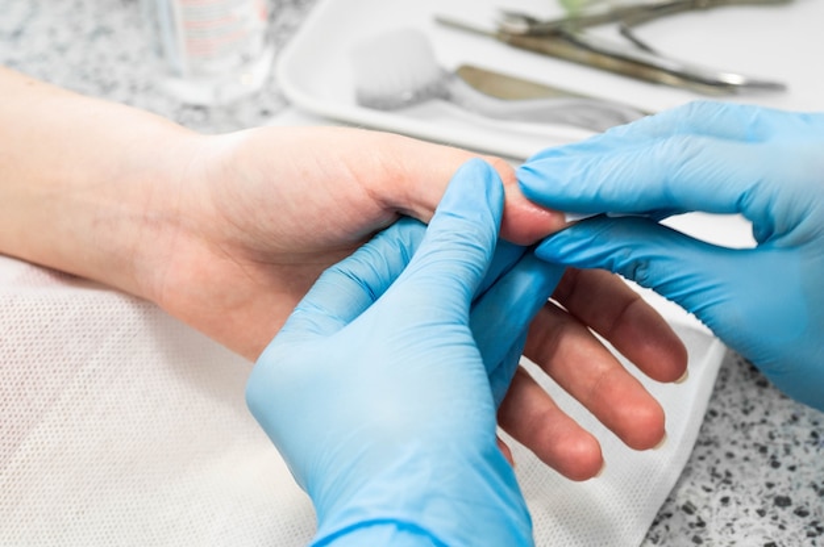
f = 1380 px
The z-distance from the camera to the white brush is 0.585 m.
